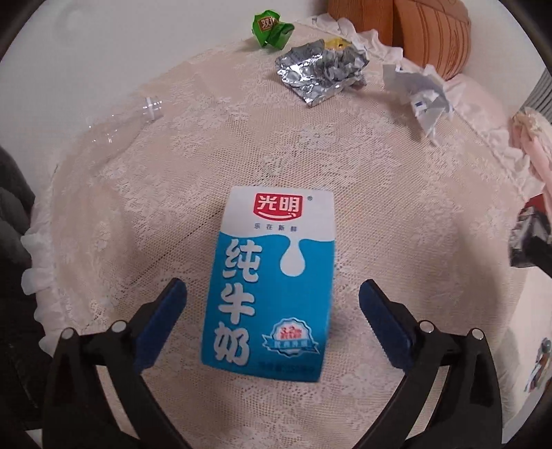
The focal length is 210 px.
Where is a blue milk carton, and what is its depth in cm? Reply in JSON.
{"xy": [269, 301], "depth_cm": 9.8}
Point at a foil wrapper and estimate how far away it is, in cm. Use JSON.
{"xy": [317, 72], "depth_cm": 19.8}
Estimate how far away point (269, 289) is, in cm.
10.0
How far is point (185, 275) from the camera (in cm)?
14.9
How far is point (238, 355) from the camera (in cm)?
9.0
